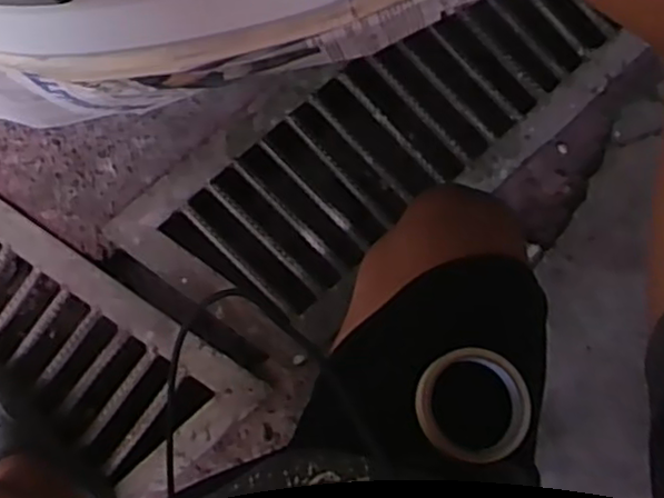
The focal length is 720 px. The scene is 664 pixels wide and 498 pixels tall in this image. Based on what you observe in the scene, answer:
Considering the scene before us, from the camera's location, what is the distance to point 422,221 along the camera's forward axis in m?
0.734

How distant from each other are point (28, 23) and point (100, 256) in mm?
564

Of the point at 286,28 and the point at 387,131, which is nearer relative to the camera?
the point at 286,28

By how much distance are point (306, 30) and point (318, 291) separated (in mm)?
560

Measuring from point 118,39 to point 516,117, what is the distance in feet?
2.290

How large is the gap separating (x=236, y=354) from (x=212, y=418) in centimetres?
9.4

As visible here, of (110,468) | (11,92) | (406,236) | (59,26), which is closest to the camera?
(59,26)

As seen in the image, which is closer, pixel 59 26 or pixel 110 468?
pixel 59 26

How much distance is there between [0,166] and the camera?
3.218 ft

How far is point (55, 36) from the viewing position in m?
0.463

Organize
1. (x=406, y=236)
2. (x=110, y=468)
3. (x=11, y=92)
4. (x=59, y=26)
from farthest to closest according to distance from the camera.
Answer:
(x=110, y=468), (x=406, y=236), (x=11, y=92), (x=59, y=26)

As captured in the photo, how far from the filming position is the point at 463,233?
0.713 m

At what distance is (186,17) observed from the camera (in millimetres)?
456

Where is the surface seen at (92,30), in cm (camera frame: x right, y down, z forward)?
(-15.5, -14.2, 46.3)

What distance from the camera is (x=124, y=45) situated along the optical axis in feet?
1.541

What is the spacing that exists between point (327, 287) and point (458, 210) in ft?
1.034

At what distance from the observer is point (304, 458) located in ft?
1.777

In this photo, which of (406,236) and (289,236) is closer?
(406,236)

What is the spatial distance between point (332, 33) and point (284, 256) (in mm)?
544

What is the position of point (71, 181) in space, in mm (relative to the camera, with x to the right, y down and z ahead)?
(-361, -93, 987)

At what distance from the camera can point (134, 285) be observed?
991 millimetres

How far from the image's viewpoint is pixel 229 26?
1.513 feet

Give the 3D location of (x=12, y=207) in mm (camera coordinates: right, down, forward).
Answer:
(-439, -57, 974)
